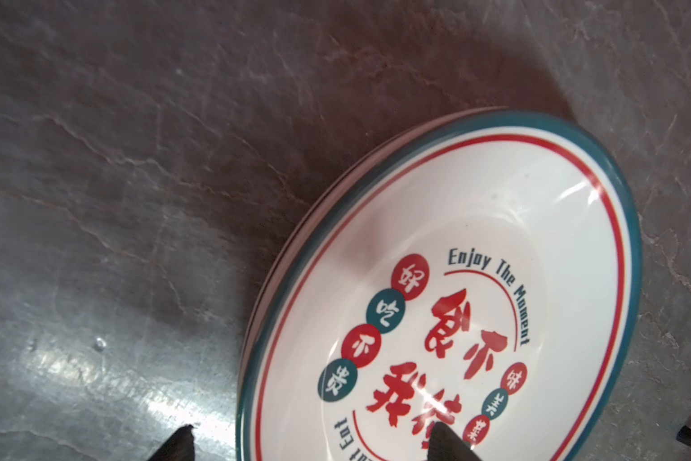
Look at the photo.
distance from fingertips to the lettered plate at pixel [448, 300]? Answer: 81mm.
